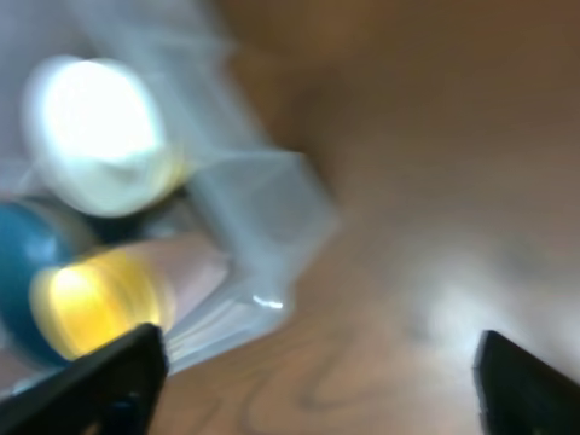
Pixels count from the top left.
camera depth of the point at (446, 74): 0.249 meters
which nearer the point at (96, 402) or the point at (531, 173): The point at (96, 402)
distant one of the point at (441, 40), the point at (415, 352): The point at (415, 352)
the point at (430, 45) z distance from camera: 0.249 meters
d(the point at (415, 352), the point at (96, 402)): 0.276 meters
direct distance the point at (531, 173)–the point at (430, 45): 0.105 meters
